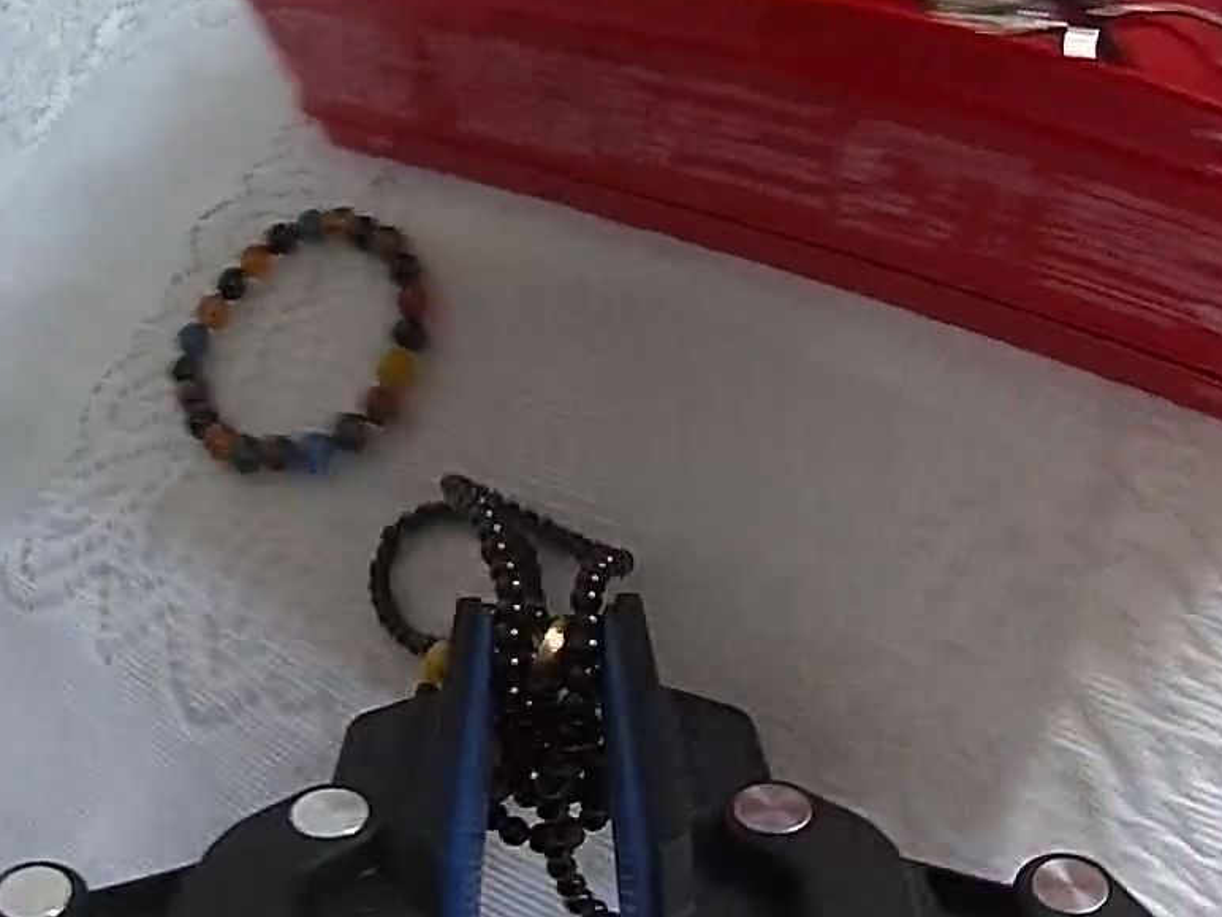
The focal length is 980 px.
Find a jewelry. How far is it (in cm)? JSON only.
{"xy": [311, 450], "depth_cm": 18.4}
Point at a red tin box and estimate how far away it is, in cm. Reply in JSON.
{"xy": [1119, 222], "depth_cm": 11.9}
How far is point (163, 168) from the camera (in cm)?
25.1
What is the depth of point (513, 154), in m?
0.193
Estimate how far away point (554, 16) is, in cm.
14.9
